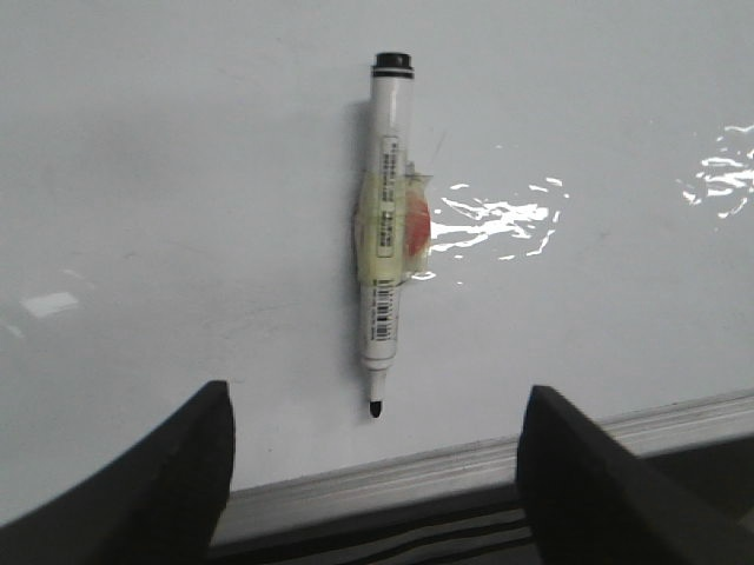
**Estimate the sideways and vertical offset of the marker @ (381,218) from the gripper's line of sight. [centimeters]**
0.3 right, then 1.2 up

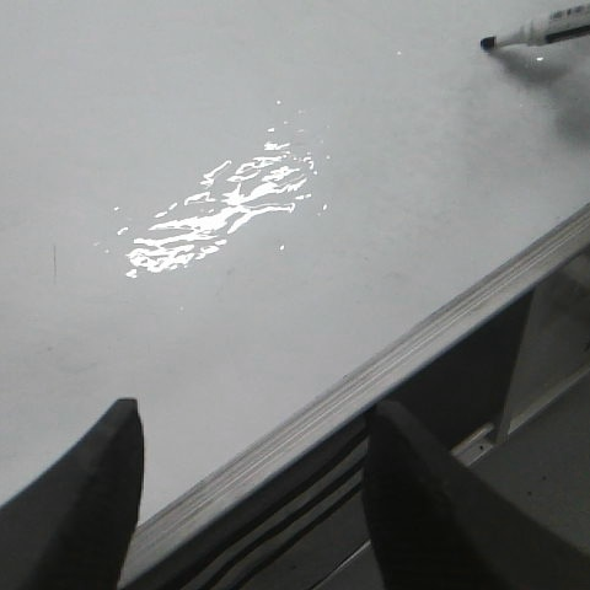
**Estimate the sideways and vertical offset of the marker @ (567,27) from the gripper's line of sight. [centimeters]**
15.5 right, then 7.8 up

